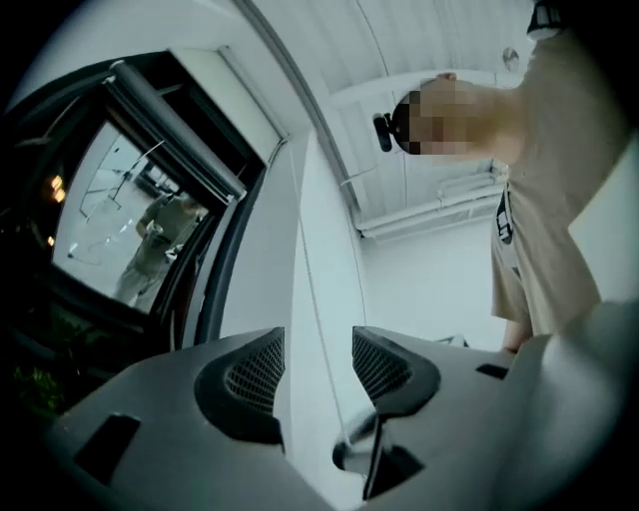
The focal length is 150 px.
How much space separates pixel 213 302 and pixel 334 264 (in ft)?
1.423

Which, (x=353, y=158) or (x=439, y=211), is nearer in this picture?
(x=353, y=158)

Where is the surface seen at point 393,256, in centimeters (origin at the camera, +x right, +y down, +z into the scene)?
(93.8, 2.7, 184.0)

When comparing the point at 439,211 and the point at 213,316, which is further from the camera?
the point at 439,211

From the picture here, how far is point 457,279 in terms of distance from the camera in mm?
1367

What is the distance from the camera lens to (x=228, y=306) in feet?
1.180

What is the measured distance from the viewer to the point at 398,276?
1696 millimetres

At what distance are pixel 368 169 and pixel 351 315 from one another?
58.88 inches

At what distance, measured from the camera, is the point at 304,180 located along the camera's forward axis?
0.498 meters

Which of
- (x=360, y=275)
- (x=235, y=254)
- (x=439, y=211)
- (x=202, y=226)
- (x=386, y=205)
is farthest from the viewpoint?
(x=386, y=205)

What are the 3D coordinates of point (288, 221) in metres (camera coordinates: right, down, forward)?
(-0.090, -0.093, 0.406)

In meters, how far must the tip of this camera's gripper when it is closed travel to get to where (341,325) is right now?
0.435

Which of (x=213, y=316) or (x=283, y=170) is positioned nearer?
(x=213, y=316)

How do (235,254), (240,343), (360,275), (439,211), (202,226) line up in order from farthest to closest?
(439,211)
(360,275)
(202,226)
(235,254)
(240,343)

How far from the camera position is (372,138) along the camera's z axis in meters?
1.172

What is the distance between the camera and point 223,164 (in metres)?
0.450

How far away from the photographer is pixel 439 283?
1449mm

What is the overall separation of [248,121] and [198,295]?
0.858 metres

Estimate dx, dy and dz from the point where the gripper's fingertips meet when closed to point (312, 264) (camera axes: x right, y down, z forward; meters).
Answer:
(-0.032, -0.026, 0.292)

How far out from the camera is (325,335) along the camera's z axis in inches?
14.42

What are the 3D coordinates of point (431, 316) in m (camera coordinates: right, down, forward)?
(1.175, 0.660, 1.332)

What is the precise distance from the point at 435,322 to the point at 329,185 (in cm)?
168.5

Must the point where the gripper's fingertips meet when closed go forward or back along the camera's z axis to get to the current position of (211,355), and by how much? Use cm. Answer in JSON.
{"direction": "back", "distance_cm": 6.0}

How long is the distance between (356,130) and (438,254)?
65.41 inches

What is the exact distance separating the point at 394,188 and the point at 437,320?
5.215 ft

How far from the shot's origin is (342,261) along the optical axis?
2.418 ft

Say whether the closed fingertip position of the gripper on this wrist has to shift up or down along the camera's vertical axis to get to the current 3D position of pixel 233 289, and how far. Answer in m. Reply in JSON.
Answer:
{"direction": "down", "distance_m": 0.044}
